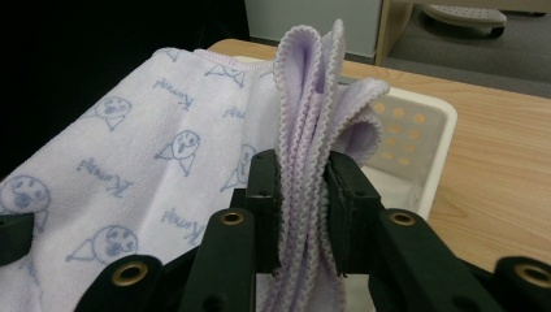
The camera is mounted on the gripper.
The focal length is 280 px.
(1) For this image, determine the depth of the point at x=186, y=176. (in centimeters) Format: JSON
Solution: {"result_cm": 13.1}
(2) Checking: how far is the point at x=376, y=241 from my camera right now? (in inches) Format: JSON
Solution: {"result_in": 2.8}
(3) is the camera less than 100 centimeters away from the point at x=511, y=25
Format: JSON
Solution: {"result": false}
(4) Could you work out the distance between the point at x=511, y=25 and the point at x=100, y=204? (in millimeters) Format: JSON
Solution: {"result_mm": 2007}
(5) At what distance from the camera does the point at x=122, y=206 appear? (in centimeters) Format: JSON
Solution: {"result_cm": 12.1}
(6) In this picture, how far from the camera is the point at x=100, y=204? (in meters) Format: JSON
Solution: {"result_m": 0.122}
